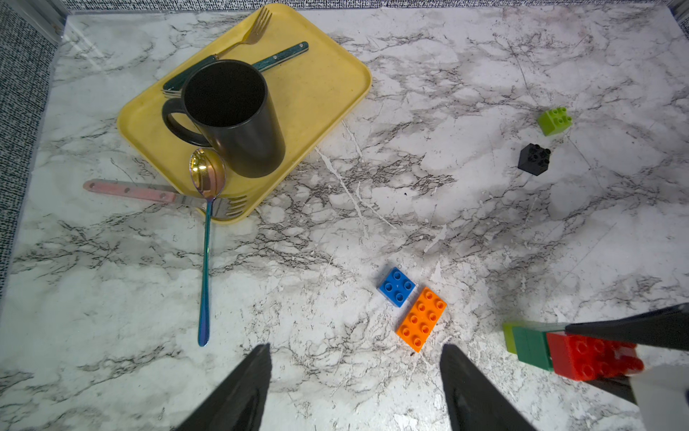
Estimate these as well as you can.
Prompt: Were the photo reflected across its horizontal midline, where would the lime square brick @ (556, 120) end up, left or right?
a) right
b) left
Response: a

Prompt: Shove the lime square brick @ (556, 120) away from the orange oblong brick @ (424, 315): does it go left or right in this picture?
a) right
b) left
Response: a

